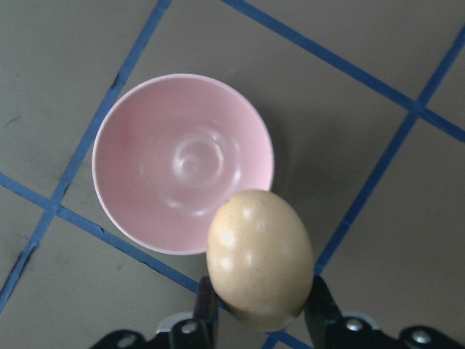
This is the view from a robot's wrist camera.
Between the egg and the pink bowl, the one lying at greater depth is the pink bowl.
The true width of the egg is 4.2 centimeters.
